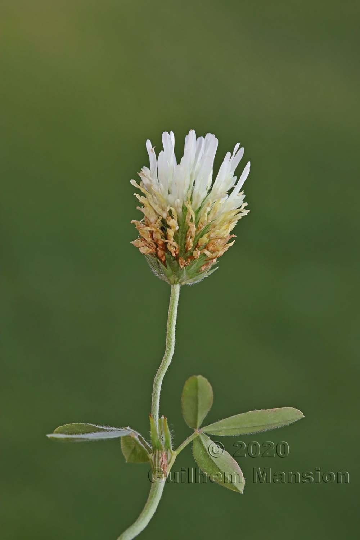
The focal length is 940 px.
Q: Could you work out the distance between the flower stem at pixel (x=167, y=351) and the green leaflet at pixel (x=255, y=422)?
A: roughly 0.9 inches
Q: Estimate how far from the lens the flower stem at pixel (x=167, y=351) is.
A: The flower stem at pixel (x=167, y=351) sits about 5.2 inches away.
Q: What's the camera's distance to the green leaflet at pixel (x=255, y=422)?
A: Maybe 5.8 inches.
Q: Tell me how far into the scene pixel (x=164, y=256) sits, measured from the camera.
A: 5.8 inches.
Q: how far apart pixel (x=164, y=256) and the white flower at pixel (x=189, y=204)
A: I'd say 0.4 inches.
